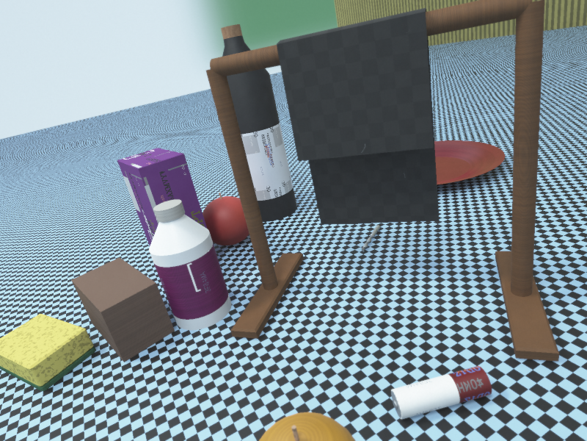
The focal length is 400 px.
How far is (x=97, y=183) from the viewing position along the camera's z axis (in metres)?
1.250

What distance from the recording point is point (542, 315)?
35.3 centimetres

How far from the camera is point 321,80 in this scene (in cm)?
35.0

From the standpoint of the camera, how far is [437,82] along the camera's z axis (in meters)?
1.749

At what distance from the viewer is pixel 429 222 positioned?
0.581 metres

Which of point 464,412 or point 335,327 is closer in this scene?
point 464,412

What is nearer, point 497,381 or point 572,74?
point 497,381

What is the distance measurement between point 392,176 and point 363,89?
9.4 centimetres

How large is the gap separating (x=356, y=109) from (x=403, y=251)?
23.6cm

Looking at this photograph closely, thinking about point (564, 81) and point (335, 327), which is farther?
point (564, 81)

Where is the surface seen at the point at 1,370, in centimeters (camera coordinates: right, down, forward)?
(-32.9, 16.9, 45.6)

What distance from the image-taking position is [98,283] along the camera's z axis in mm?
461

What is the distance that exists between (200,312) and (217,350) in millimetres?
51

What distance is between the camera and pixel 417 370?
0.341 m

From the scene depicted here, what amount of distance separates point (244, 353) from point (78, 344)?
18.6 cm

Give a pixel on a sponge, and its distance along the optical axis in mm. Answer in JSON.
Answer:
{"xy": [44, 350], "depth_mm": 417}

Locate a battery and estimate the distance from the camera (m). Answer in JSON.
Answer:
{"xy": [441, 392], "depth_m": 0.295}

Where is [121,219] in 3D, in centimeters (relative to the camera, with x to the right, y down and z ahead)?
(-37.2, -0.2, 87.4)

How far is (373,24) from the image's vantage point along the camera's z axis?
319mm

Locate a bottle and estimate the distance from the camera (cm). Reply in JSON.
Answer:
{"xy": [188, 268], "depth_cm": 42.6}
